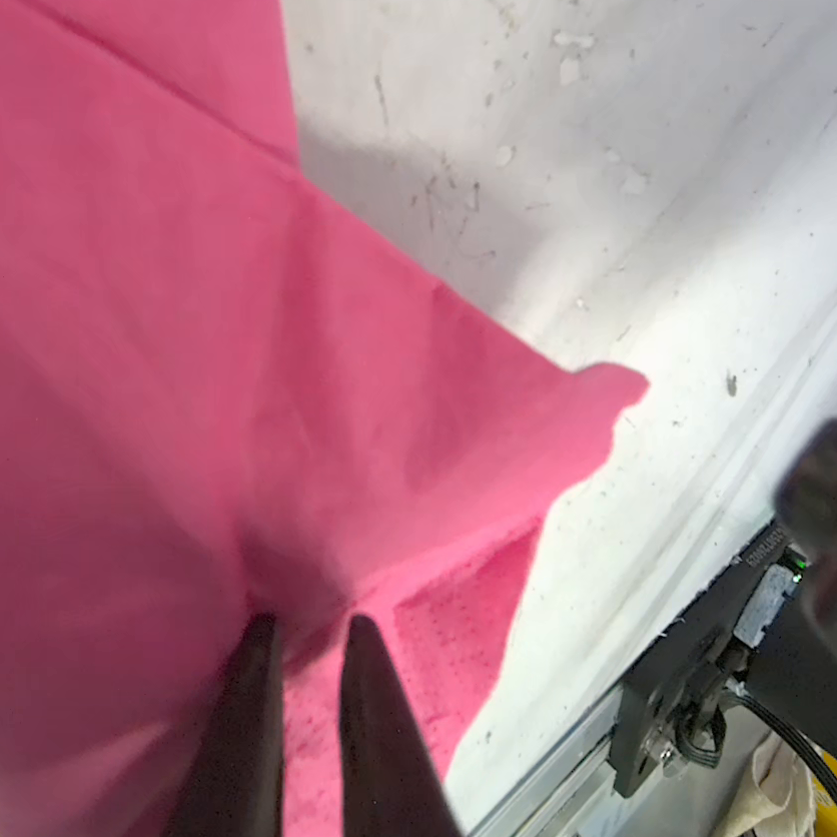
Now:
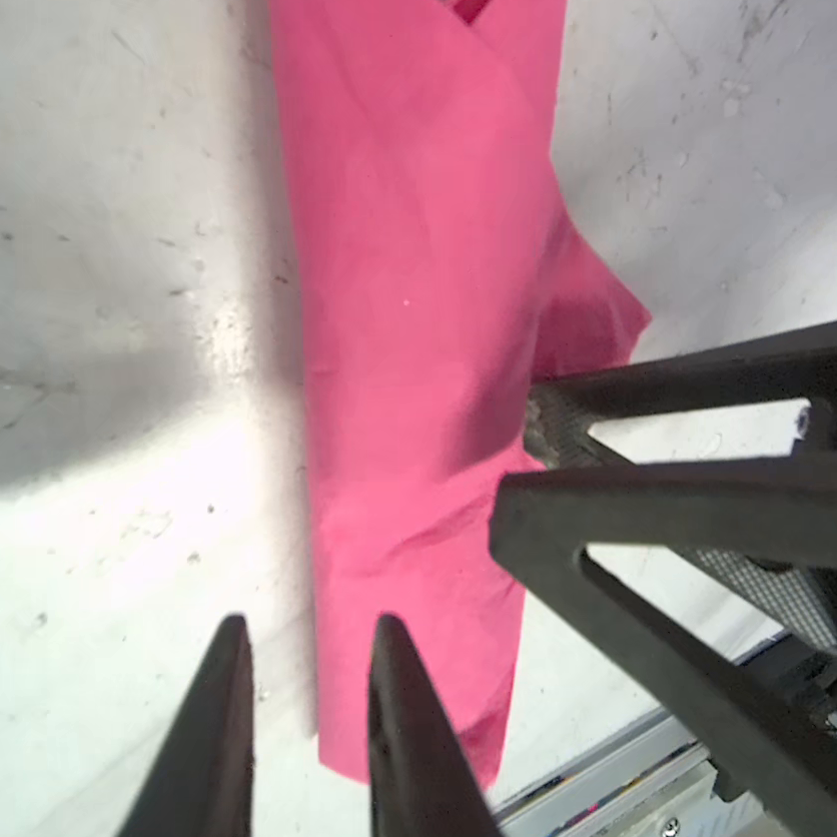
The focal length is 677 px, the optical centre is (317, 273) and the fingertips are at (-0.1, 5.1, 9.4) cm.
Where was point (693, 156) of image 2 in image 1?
[522, 148]
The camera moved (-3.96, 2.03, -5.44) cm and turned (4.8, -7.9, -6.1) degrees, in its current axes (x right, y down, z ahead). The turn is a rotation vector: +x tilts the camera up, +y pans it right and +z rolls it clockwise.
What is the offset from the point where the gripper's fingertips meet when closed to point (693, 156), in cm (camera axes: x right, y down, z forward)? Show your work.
In image 1: (522, 148)
Lens distortion: small
Without the rotation = (522, 148) rotated by (-4.8, 7.9, 6.1) degrees = (636, 229)
Shift in y = 229 − 156 = 73 px
Pixels from centre = 229 − 273 = -44 px
Depth = (focal length × move down − pixels from centre × move ahead) ÷ shift = (677 × 2.03 − (-44) × (-5.44)) ÷ 73 = (1374.31 − 239.36) ÷ 73 = 1134.95 ÷ 73 = 15.5 cm
Right of the camera ≈ 8.7 cm
Down from the camera ≈ -2.5 cm
From the fingertips = (right, down, depth) − fingertips = (8.7, -2.5, 15.5) − (-0.1, 5.1, 9.4) = (8.8, -7.6, 6.1) cm
Between the fingers? no
